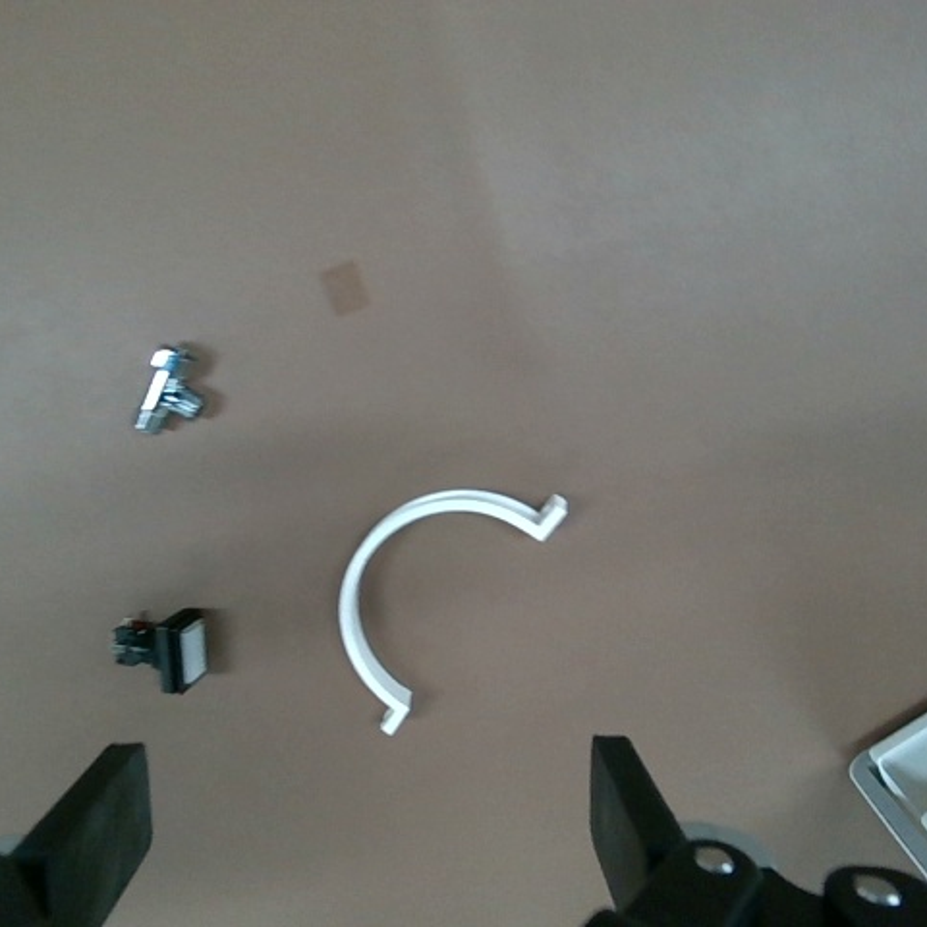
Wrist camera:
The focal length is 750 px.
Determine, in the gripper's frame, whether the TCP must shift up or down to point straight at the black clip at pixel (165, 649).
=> Move the gripper down.
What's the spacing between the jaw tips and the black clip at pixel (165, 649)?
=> Something like 37.3cm.
